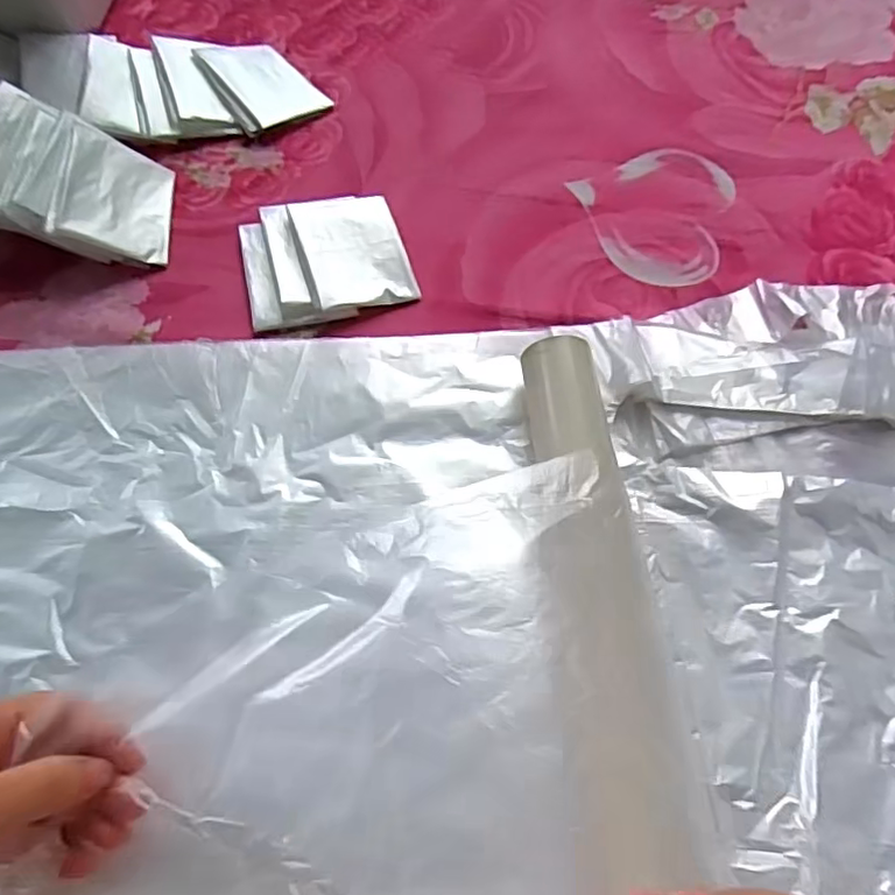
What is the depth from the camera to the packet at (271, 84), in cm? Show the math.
Opposite edges: (193, 50), (333, 106)
Real size parallel to the image plane ≈ 11.2 cm
Apparent size = √((333 - 193)² + (106 - 50)²) = 151 px
Focal length ≈ 660 px
Distance = focal length × real size / apparent size = 660 × 11.2 / 151 = 49.0 cm
